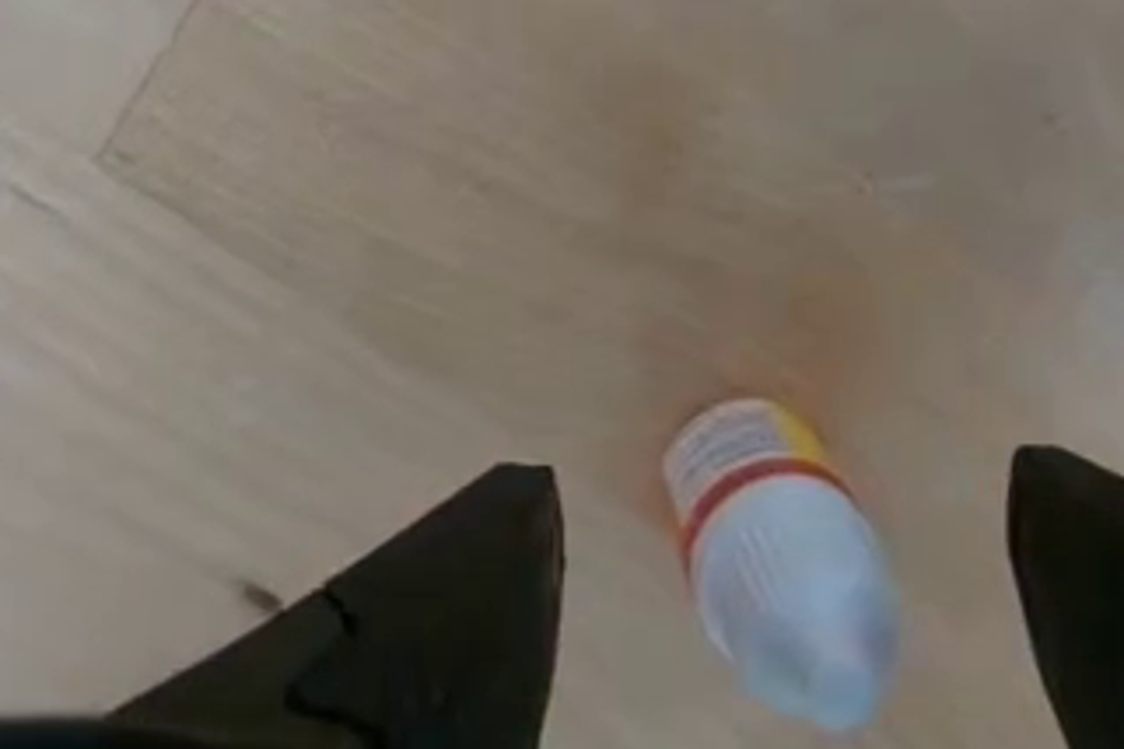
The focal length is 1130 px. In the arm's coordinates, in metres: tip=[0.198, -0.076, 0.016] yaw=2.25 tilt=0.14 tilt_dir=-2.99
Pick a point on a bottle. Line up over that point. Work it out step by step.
Bottle: pixel (782, 540)
Going straight down, the gripper lands at: (783, 471)
Offset right in the picture ≈ -0.001 m
Offset up in the picture ≈ -0.004 m
Picture right, in the arm's axes = (cos(yaw), sin(yaw)) = (cos(2.25), sin(2.25)) = (-0.628, 0.778)
Picture up, in the arm's axes = (-sin(yaw), cos(yaw)) = (-0.778, -0.628)
Move = offset right * picture right + offset up * picture up = -0.001 * (-0.628, 0.778) + (-0.004) * (-0.778, -0.628) = (0.004, 0.002) m
Goal = tip + move = (0.198, -0.076) + (0.004, 0.002) = (0.202, -0.074) m
Distance to move = sqrt(0.004^2 + 0.002^2) = 0.004 m
Already lined up (within 0.02 m)? 0.004 < 0.02, so yes
